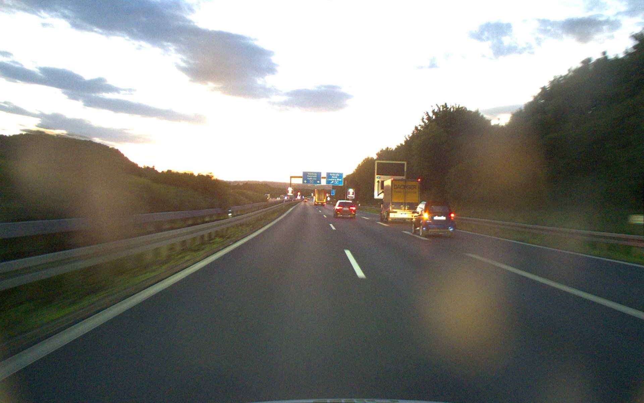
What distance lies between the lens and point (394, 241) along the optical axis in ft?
68.8

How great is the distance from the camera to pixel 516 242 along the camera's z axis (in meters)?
21.6

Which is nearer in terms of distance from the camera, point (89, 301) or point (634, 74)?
point (89, 301)

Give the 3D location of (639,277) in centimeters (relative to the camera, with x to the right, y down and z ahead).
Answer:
(660, 160, 1145)

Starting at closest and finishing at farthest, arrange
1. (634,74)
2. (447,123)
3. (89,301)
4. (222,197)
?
(89,301) → (222,197) → (634,74) → (447,123)

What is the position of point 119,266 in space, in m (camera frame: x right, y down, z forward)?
(-4.48, 1.40, 11.71)

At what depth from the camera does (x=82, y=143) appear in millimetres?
11085

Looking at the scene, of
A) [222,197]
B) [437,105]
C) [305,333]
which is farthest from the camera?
[437,105]

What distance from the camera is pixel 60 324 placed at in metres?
6.57

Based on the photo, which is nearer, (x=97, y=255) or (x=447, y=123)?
(x=97, y=255)

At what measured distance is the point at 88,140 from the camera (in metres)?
11.4

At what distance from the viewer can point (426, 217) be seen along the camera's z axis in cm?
2338

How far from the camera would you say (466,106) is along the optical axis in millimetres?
73020

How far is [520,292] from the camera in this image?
9.42 meters

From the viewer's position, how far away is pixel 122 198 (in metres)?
10.00

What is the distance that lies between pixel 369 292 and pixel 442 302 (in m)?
1.40

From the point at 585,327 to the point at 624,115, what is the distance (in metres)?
28.8

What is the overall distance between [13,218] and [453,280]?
7.79 metres

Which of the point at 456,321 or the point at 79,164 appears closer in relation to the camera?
the point at 456,321

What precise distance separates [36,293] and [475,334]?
6.84 metres

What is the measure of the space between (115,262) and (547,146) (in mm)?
29170

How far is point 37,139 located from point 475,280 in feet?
29.3

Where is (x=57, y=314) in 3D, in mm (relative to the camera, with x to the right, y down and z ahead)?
(-3357, 1379, 6728)
